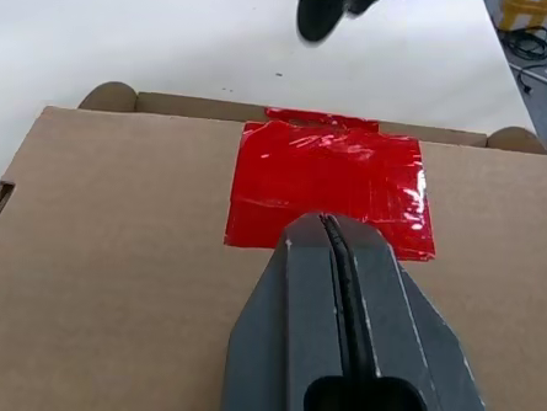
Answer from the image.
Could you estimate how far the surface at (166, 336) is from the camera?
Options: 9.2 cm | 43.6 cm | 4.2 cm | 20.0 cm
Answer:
9.2 cm
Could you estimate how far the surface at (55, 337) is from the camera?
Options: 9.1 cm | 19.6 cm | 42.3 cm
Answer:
9.1 cm
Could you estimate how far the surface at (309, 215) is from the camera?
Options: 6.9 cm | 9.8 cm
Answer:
9.8 cm
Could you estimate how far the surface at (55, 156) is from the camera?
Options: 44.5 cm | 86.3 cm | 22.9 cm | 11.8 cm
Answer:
11.8 cm
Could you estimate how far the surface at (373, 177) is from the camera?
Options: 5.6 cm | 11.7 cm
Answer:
11.7 cm
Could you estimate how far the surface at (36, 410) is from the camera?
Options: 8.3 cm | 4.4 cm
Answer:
8.3 cm
